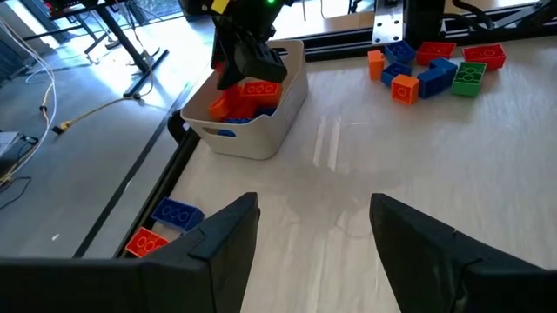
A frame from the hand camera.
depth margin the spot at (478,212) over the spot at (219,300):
21.9 cm
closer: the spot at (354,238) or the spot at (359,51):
the spot at (354,238)
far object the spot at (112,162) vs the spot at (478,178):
the spot at (112,162)
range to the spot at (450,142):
34.9 cm
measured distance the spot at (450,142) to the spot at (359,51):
24.6 cm
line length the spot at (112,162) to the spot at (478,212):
226.9 cm
